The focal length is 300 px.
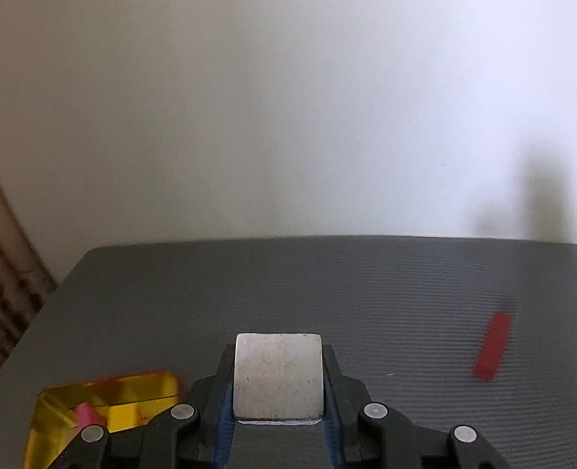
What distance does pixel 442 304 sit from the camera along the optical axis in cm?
30.9

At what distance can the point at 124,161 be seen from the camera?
0.43 m

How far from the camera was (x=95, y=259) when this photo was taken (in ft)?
1.64

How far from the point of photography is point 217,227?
0.47 meters

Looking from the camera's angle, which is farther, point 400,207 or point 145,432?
point 400,207

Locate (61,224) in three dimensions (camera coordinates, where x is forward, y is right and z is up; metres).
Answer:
(0.529, -0.486, 0.038)

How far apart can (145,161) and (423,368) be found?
1.494 ft

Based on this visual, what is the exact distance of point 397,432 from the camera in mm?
58

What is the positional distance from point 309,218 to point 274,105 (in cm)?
16.7

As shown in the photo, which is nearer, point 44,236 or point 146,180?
point 146,180

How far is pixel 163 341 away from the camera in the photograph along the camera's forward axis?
0.32 m

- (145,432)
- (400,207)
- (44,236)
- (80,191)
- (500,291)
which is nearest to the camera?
(145,432)

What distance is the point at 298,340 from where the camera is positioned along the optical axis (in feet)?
0.30

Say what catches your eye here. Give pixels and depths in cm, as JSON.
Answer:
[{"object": "pale metal-looking block", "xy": [279, 375], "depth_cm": 8.5}, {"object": "grey textured worktop", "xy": [381, 287], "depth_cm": 34.7}]

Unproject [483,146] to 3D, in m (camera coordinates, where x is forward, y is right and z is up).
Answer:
(0.328, 0.251, 0.123)

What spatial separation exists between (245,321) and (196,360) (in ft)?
0.24

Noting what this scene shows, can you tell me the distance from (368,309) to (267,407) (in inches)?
10.40

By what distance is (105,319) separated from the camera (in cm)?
36.0
